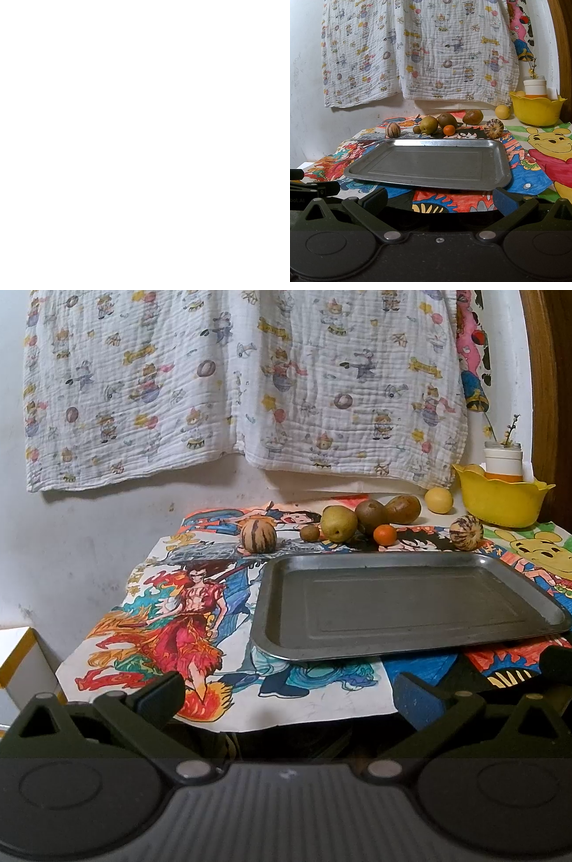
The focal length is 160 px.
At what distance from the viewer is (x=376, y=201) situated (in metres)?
0.10

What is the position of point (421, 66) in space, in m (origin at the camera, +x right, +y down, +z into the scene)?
(-0.041, -0.290, 0.586)

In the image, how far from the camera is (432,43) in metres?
0.56

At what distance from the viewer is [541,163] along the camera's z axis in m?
0.25

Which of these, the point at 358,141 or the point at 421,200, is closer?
the point at 421,200

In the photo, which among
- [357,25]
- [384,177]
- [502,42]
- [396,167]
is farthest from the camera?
[357,25]

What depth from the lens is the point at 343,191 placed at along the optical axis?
0.25 m

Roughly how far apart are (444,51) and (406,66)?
0.518ft

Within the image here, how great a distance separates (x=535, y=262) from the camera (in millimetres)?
32

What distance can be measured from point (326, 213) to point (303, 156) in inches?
57.57

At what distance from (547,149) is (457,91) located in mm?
405

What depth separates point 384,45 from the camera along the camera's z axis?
59.0 centimetres

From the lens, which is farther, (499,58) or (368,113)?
(368,113)

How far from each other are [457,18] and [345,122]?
0.76m

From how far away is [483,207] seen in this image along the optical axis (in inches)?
7.24

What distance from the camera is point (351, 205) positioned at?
0.250 ft

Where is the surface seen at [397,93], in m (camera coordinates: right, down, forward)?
(-0.150, -0.211, 0.684)

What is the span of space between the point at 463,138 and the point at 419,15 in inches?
21.17

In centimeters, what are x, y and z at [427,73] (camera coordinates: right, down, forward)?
(-1.7, -26.5, 59.8)

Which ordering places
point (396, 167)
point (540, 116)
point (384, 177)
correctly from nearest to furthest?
point (384, 177) → point (396, 167) → point (540, 116)

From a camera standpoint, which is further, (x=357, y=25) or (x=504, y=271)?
(x=357, y=25)

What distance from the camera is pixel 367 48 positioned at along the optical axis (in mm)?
631

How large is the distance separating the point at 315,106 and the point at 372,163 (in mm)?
844
